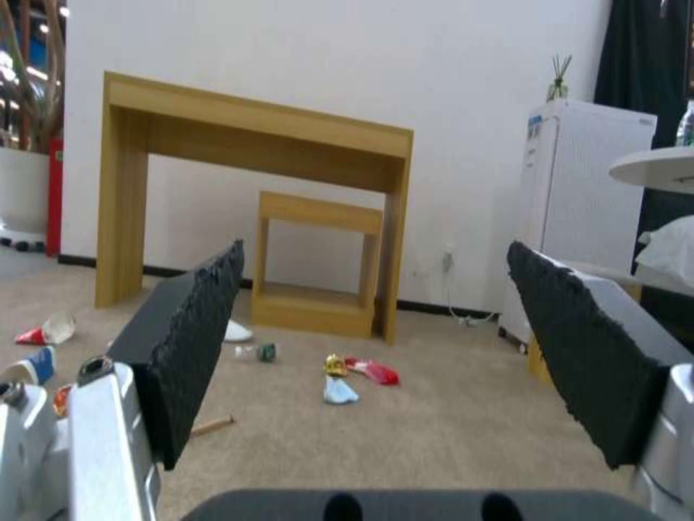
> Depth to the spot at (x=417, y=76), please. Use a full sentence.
The spot at (x=417, y=76) appears at a camera distance of 2.20m.
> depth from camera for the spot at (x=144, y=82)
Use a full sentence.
The camera is separated from the spot at (x=144, y=82) by 1.48m.
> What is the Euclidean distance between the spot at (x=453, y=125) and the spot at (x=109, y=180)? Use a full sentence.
Measured in 3D, the distance from the spot at (x=453, y=125) to the spot at (x=109, y=180) is 1.91m.
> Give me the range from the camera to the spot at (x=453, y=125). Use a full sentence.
The z-distance from the camera to the spot at (x=453, y=125) is 2.25m.
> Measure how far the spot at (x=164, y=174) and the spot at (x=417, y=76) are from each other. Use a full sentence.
The direct distance between the spot at (x=164, y=174) and the spot at (x=417, y=76) works out to 1.62m.
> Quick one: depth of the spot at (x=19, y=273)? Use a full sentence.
Along the camera's viewing axis, the spot at (x=19, y=273) is 1.78m out.
